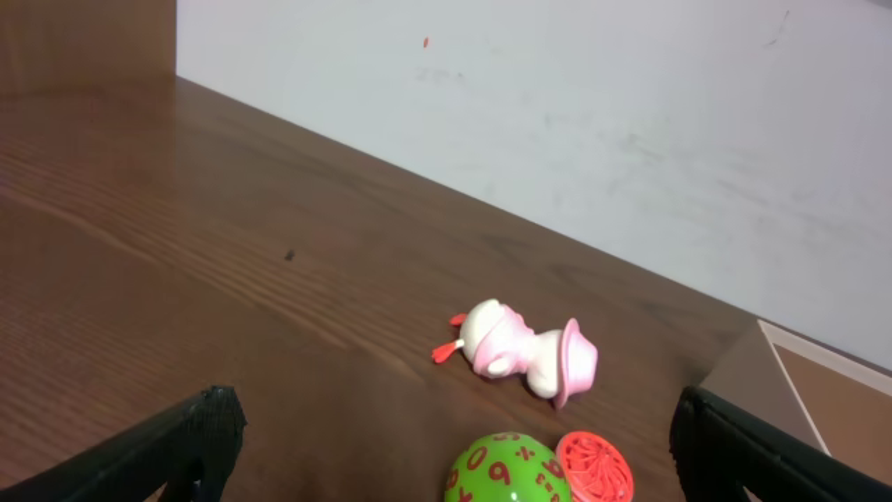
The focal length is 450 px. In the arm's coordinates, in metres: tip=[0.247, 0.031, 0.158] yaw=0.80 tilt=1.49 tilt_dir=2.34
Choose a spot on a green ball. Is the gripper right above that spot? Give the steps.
Green ball: at (509, 472)
Spot straight below the gripper: below the picture
Gap right in the picture ≈ 0.068 m
Gap up in the picture ≈ 0.066 m
Picture right, in the arm's axes = (cos(yaw), sin(yaw)) = (cos(0.80), sin(0.80)) = (0.697, 0.717)
Picture up, in the arm's axes = (-sin(yaw), cos(yaw)) = (-0.717, 0.697)
Move = gap right × picture right + gap up × picture up = 0.068 × (0.697, 0.717) + 0.066 × (-0.717, 0.697) = (0.000, 0.095) m
Target = tip + move = (0.247, 0.031) + (0.000, 0.095) = (0.247, 0.126) m
Distance to move = √(0.000² + 0.095²) = 0.095 m
Lined up (within 0.02 m)? 0.095 ≥ 0.02, so no
